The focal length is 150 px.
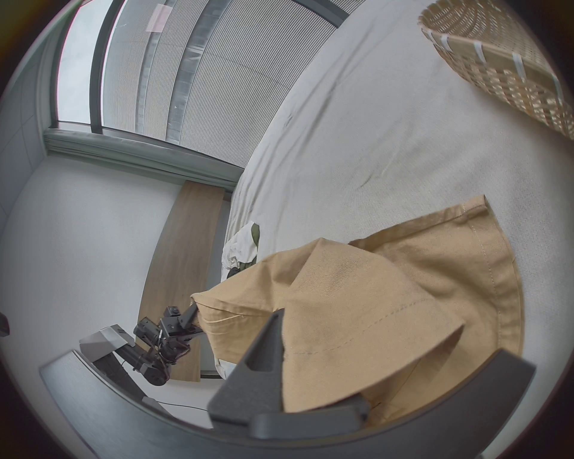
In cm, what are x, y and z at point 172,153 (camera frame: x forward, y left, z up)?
(100.0, 92.1, 62.4)

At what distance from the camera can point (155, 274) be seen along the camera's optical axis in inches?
30.57

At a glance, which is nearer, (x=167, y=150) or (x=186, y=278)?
(x=186, y=278)

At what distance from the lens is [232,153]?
1.215 m

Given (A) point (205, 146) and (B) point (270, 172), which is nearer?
(B) point (270, 172)

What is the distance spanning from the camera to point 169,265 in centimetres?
85.2

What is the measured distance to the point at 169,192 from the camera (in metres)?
1.174

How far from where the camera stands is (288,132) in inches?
20.03

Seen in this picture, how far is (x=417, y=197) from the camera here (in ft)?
0.425

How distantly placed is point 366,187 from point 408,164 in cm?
6.2

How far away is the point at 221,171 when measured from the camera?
48.64 inches

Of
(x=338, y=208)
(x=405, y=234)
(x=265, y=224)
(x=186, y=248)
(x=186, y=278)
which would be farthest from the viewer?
(x=186, y=248)

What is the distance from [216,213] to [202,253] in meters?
0.384

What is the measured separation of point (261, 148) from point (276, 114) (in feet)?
0.827

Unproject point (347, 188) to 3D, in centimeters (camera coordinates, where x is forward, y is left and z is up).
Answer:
(22.1, -9.2, 6.3)

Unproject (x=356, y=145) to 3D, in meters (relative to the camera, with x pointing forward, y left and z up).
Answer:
(0.219, -0.112, 0.136)

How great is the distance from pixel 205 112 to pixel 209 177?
1.804ft

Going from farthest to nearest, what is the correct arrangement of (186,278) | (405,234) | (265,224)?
(186,278) → (265,224) → (405,234)

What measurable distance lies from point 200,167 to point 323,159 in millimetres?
1235

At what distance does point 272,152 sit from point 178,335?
2.221 feet

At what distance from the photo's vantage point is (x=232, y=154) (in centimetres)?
122.7

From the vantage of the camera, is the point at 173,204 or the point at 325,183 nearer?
the point at 325,183

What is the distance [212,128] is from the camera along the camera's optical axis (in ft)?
3.331
